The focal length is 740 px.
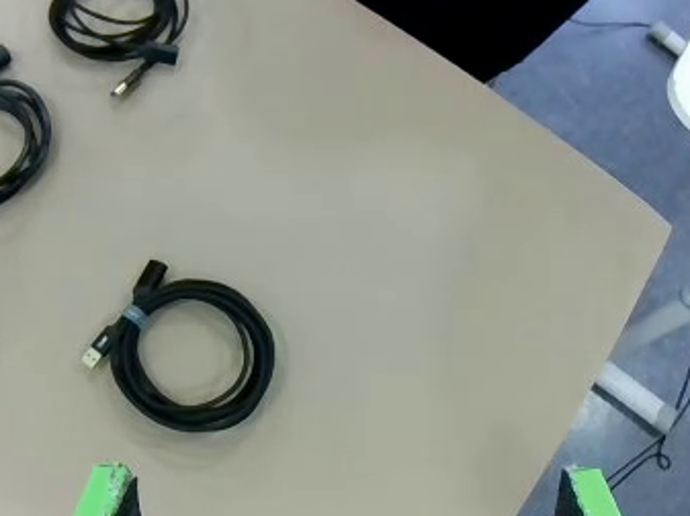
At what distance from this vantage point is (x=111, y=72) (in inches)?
25.05

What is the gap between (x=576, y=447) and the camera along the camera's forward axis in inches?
58.90

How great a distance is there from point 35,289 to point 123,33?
254 millimetres

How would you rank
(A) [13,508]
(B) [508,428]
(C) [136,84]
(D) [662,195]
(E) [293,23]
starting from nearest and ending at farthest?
(A) [13,508] < (B) [508,428] < (C) [136,84] < (E) [293,23] < (D) [662,195]

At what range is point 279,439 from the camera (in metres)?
0.548

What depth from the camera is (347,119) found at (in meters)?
0.652

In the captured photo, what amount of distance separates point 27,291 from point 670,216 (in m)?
1.602

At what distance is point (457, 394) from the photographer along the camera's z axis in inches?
22.85

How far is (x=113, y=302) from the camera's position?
56.5 cm

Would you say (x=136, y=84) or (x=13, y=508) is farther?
(x=136, y=84)

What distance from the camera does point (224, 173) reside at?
617mm

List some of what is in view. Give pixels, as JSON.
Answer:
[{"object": "cables", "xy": [191, 351]}]

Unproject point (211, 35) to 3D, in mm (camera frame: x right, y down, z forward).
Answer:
(-123, -208, 664)

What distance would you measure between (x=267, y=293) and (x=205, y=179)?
11.2 centimetres

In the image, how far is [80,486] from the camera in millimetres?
512

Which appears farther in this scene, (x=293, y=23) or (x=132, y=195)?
(x=293, y=23)

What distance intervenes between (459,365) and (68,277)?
32.2 centimetres

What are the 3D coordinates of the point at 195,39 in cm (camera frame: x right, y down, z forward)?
(-13.7, -20.3, 66.0)
